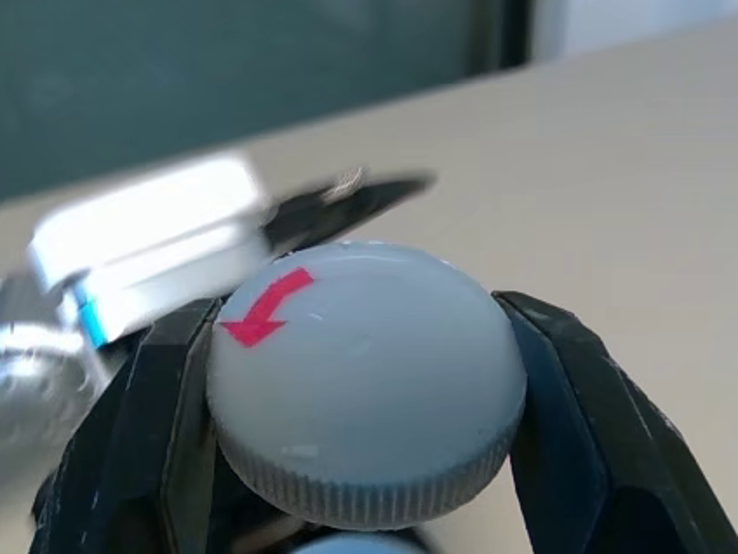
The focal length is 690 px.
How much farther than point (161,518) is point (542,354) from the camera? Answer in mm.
approximately 32mm
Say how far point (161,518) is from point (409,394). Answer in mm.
approximately 44mm
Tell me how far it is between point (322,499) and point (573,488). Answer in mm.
approximately 34mm
